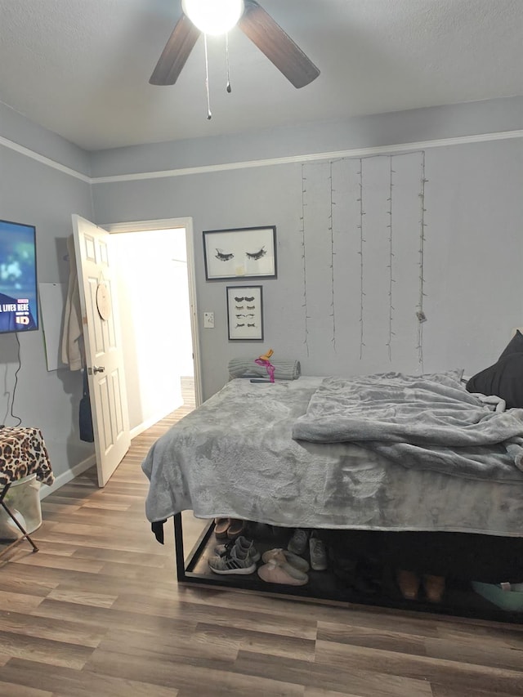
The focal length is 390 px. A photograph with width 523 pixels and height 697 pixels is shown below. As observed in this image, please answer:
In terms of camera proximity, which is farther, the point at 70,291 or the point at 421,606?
the point at 70,291

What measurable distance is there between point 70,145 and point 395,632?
394cm

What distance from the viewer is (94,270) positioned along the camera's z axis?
3.17 m

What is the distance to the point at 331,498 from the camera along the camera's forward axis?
1695mm

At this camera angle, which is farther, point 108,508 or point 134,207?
point 134,207

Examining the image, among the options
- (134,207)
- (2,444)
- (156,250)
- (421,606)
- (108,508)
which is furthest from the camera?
(156,250)

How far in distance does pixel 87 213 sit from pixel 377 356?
9.32 feet

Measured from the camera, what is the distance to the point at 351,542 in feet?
5.80

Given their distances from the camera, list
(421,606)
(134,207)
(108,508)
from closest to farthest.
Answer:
(421,606)
(108,508)
(134,207)

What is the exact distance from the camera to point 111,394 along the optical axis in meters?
3.39

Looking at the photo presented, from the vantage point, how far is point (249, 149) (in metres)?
3.23

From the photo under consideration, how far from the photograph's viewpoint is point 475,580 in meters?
1.67

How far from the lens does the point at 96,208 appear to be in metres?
3.60

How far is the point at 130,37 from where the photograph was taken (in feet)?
6.54

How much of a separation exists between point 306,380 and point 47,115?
8.83 ft

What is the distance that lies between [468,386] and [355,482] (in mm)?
1098

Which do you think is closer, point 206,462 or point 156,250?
point 206,462

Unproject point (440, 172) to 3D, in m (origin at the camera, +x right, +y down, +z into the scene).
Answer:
(1.35, -1.33, 2.97)

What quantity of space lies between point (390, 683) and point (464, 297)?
2.52 metres

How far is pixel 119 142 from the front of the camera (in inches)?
131

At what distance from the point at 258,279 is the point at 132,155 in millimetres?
1552

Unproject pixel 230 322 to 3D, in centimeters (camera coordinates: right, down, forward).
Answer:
(-27, -23, 343)

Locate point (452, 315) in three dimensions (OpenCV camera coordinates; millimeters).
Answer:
(1483, -254, 3062)
